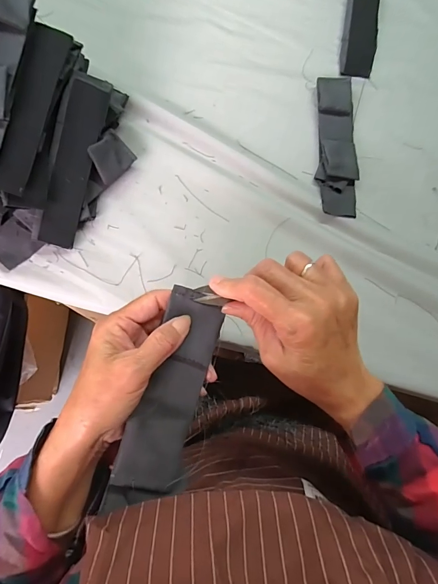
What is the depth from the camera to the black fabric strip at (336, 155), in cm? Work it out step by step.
Edge pixels: (336, 77), (336, 216)
Real span parallel to the image plane: about 17.8 cm
Span in the image = 216 - 77 = 139 px
Focal length: about 340 px
Distance = focal length * real span / span in the image = 340 * 17.8 / 139 = 43.5 cm
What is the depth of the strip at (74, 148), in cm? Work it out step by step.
Edge pixels: (92, 76), (50, 244)
Real span parallel to the image plane: about 19.8 cm
Span in the image = sqrt((92 - 50)^2 + (244 - 76)^2) = 173 px
Distance = focal length * real span / span in the image = 340 * 19.8 / 173 = 38.9 cm
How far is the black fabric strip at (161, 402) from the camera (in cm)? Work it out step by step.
Edge pixels: (206, 287), (138, 502)
Real span parallel to the image plane: about 17.2 cm
Span in the image = sqrt((206 - 138)^2 + (502 - 287)^2) = 225 px
Distance = focal length * real span / span in the image = 340 * 17.2 / 225 = 26.0 cm
